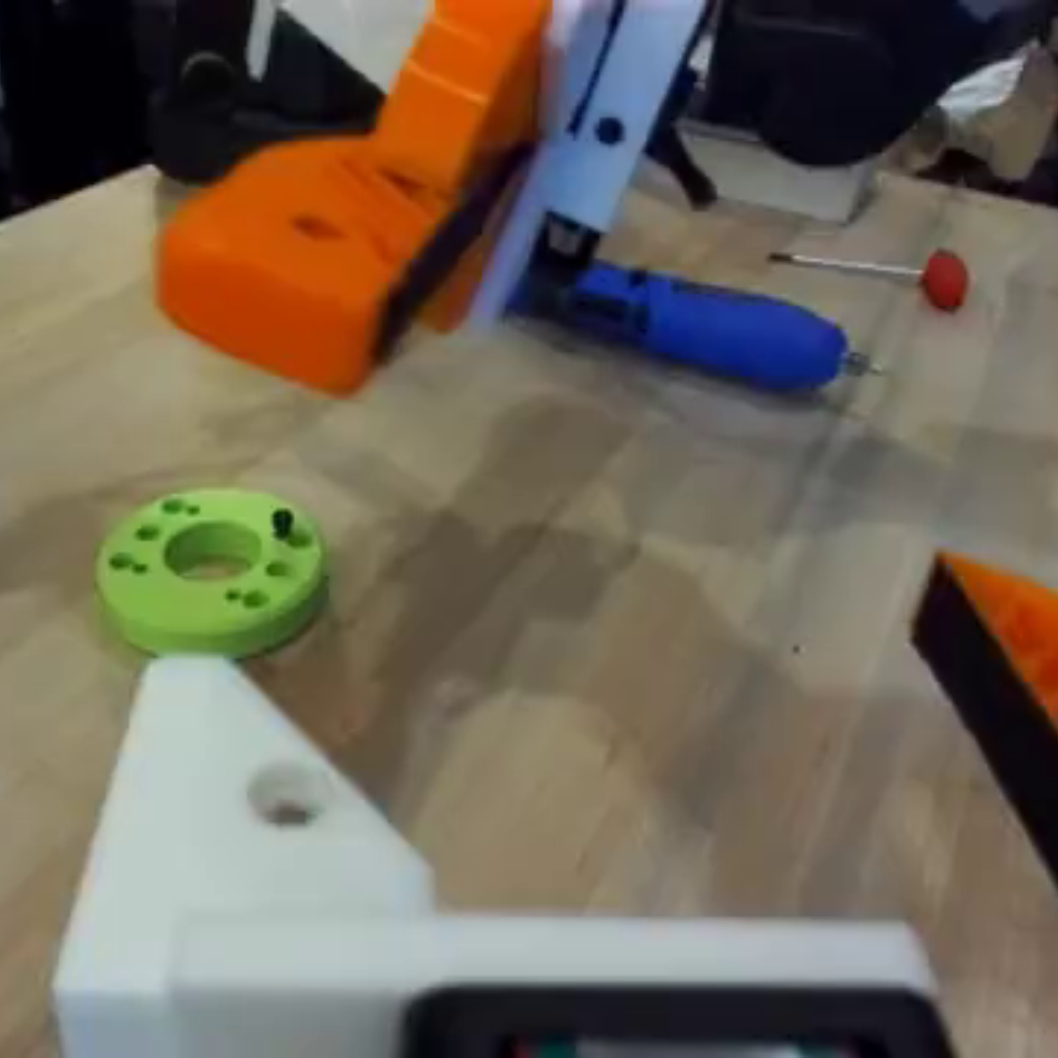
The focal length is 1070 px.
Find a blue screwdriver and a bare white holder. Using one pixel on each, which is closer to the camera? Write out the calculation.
Blue screwdriver: pixel (715, 327), depth ≈ 57.0 cm
Bare white holder: pixel (245, 856), depth ≈ 12.6 cm
Comparison: 12.6 < 57.0
Closer to the camera: bare white holder
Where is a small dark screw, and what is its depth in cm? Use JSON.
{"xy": [283, 524], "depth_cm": 42.4}
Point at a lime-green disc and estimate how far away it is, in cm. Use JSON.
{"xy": [207, 568], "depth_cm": 44.0}
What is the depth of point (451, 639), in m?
0.416
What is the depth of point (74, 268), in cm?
66.2
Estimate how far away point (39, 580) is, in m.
0.431
